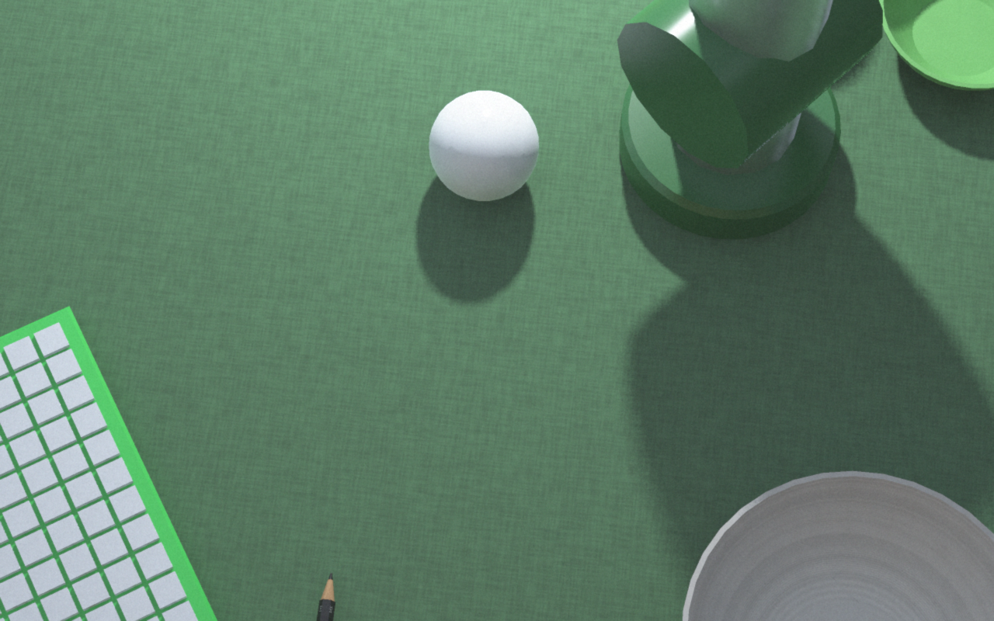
The ball at (484, 146) lies at roughly 1156 mm from the camera.
From where the picture was taken, pixel (46, 591) is about 1091 mm away.
The distance from the camera to pixel (339, 304) is 1182 mm.
Pixel (950, 286) is at a depth of 1188 mm.
Looking through the camera, pixel (451, 356) is about 1168 mm away.
Seen from the camera, pixel (54, 539) lies at a depth of 1103 mm.
The depth at pixel (877, 433) is 1149 mm.
